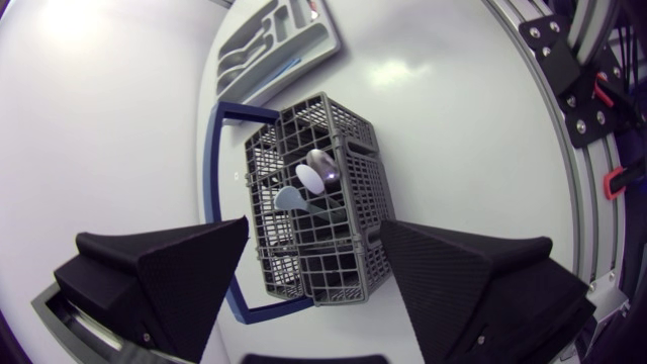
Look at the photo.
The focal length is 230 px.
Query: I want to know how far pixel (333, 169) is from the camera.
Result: 20.7 cm
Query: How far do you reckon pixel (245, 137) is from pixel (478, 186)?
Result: 48.7 cm
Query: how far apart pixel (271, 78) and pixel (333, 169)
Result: 35.8 cm
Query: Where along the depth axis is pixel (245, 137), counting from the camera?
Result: 53.3 cm
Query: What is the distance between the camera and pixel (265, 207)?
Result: 27.6 cm
